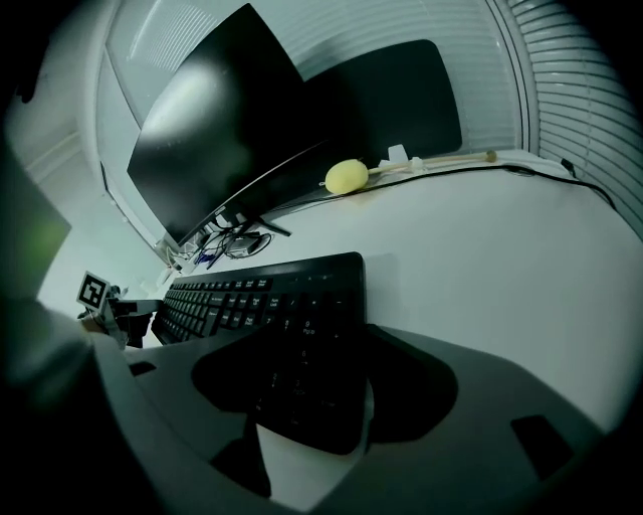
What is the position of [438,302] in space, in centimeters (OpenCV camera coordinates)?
(10.3, 4.2, 10.9)

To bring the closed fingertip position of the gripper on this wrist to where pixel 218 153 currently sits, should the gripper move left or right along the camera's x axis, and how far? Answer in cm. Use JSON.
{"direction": "left", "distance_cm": 20.5}

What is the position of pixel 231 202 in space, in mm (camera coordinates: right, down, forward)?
(-211, -123, 319)

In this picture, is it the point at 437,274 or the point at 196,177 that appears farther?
the point at 196,177

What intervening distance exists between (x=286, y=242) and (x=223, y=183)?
0.207m

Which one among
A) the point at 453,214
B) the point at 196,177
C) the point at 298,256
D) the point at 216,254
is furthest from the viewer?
the point at 216,254

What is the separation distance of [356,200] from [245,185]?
0.233m

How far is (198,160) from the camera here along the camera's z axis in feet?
0.829

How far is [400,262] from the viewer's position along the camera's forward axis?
5.91 inches

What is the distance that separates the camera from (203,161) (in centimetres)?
25.5

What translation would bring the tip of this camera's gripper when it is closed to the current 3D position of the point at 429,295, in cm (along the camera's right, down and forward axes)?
(10.5, -1.6, 1.0)

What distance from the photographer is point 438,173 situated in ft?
0.685

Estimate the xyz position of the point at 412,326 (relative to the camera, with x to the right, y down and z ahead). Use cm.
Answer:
(7.7, 6.0, 10.9)

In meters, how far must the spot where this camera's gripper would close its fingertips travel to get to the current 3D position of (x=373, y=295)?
0.070

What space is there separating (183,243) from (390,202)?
0.643 metres

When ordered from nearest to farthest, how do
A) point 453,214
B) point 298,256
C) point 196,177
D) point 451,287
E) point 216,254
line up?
point 451,287, point 453,214, point 298,256, point 196,177, point 216,254

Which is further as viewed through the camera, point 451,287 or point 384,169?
point 384,169

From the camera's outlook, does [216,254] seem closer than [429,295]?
No

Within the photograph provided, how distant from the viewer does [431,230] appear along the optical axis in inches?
6.03

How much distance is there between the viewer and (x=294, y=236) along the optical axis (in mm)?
282

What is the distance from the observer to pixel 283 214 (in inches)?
15.45

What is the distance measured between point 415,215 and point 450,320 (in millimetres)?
136

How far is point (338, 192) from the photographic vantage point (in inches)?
11.57

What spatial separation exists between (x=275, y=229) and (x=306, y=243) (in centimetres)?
12.4

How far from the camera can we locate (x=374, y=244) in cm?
18.1

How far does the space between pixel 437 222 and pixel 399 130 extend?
0.733 ft
